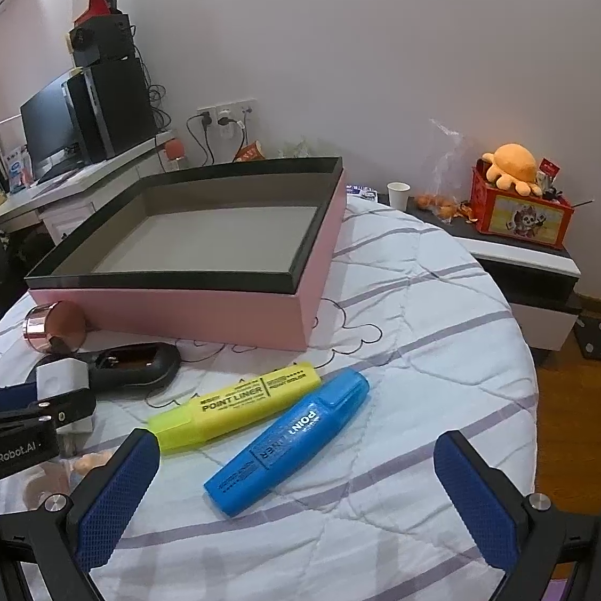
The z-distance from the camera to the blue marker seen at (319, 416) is 0.16 meters.
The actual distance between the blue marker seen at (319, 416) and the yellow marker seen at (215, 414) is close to 0.06 meters.
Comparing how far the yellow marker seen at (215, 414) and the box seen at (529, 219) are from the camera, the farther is the box.
